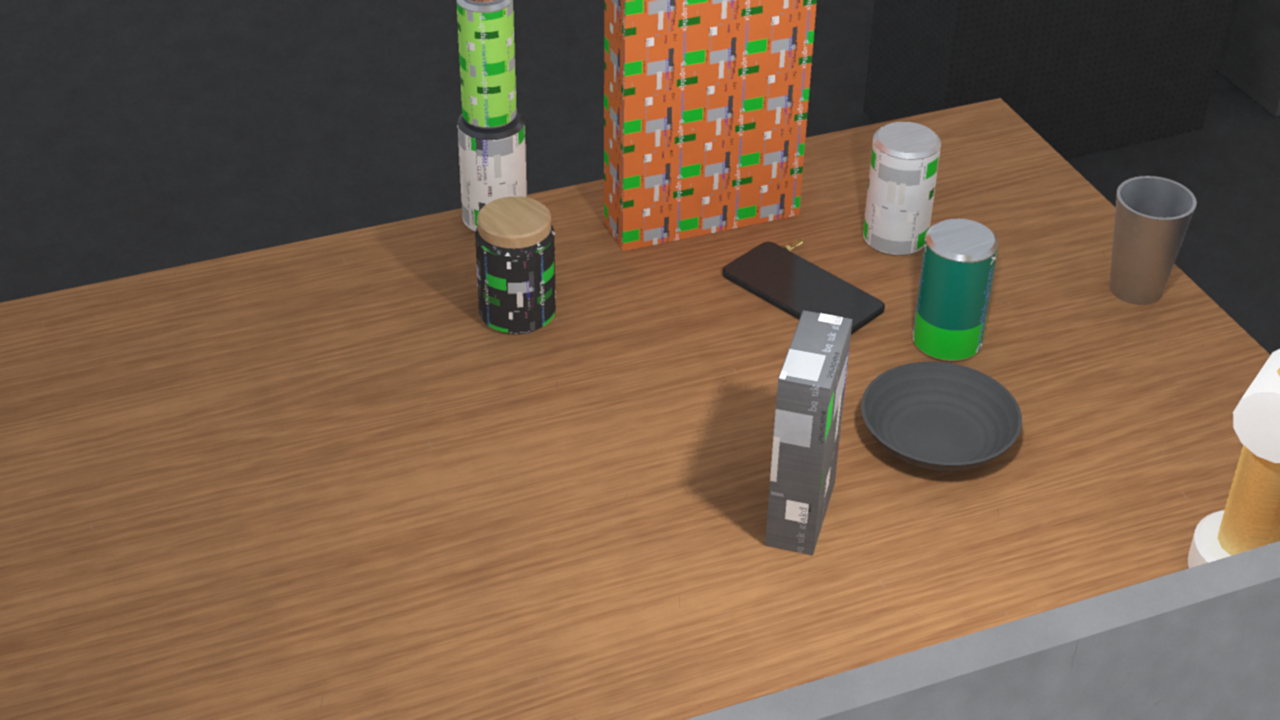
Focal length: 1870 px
In this image, the depth of the box at x=807, y=431 is roughly 147 cm.
From the viewpoint of this photo, pixel x=1169, y=203 is 181 cm away.
The segment joining the box at x=807, y=431 and the phone at x=800, y=285 has a length of 38 cm.
The actual distance between pixel x=21, y=449 and the can at x=954, y=289 is close to 84 cm.
The range from the camera to the can at x=954, y=289 is 169 cm.
Between pixel x=7, y=253 and pixel x=488, y=360, the one that lies farther from the camera is pixel x=7, y=253.
In camera coordinates, the phone at x=800, y=285 has a depth of 183 cm.
Relative to the camera, pixel x=800, y=7 sits at a depth of 178 cm.
